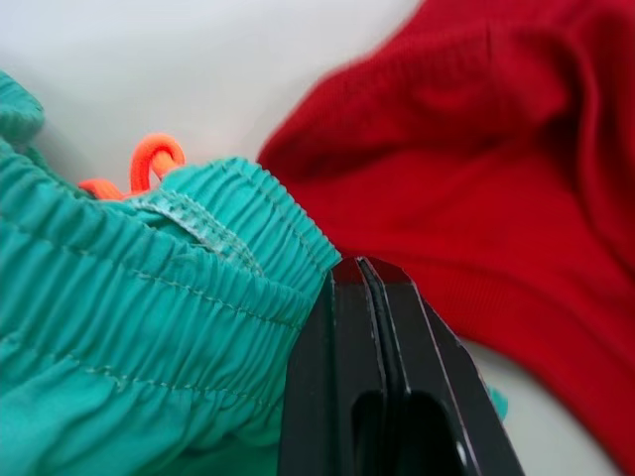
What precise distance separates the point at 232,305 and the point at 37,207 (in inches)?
1.44

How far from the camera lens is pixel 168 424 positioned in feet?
0.23

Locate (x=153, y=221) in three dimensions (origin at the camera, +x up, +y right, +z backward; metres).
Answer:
(0.003, -0.034, -0.081)

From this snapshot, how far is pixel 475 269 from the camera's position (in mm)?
95

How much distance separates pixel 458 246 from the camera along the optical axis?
98 millimetres

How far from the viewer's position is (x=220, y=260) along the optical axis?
0.253 feet

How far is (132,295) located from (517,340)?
0.279ft

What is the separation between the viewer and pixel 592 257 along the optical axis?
9.6 centimetres

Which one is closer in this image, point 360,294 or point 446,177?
point 360,294

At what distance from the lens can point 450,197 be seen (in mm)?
101

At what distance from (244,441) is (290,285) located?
0.115 ft

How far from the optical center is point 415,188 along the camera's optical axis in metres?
0.10

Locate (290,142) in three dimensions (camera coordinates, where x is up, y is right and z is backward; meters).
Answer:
(0.024, -0.007, -0.100)

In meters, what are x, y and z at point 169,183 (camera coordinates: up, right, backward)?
(0.012, -0.034, -0.090)

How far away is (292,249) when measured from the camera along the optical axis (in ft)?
0.32

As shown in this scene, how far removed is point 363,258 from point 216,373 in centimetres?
3.7

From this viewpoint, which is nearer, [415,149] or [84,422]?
[84,422]

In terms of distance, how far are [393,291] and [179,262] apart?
0.04 meters

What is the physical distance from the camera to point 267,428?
8.3 cm

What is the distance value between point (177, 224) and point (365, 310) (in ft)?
0.14

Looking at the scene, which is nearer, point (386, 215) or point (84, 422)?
point (84, 422)
